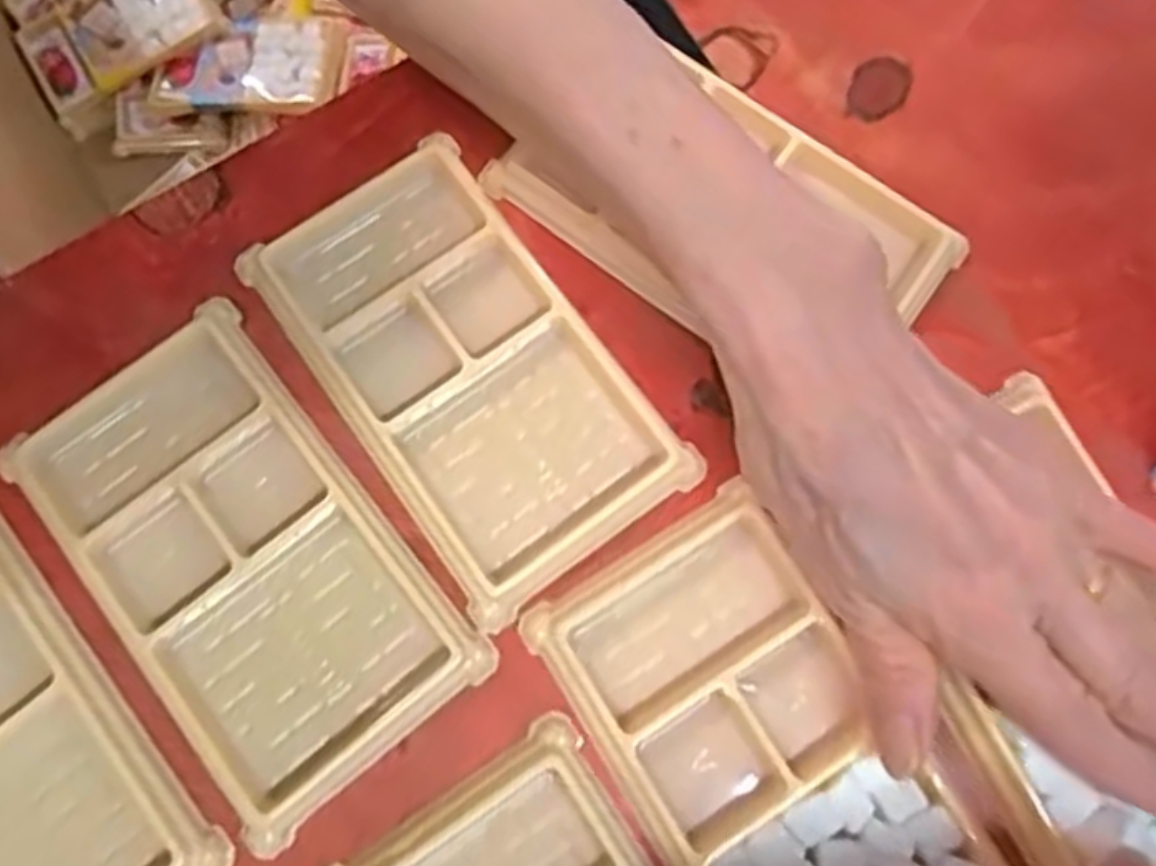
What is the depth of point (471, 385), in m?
0.305
